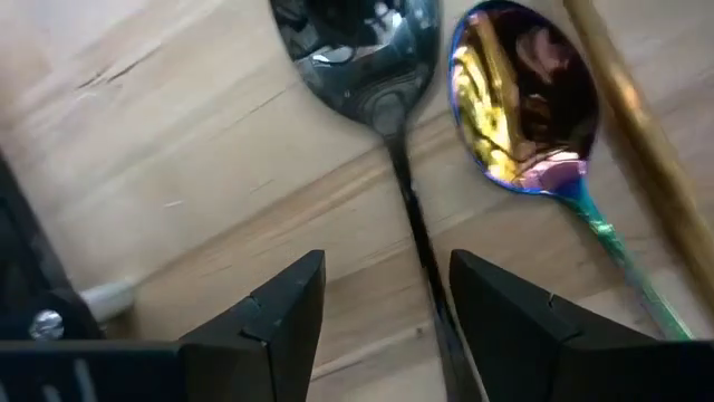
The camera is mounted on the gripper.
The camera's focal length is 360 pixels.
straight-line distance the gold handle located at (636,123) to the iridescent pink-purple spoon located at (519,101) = 3 centimeters
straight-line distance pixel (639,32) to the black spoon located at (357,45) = 8 centimeters
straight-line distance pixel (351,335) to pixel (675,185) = 10 centimeters
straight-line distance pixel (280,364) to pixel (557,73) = 10 centimeters
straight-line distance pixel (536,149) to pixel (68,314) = 14 centimeters
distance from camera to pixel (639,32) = 10 centimeters
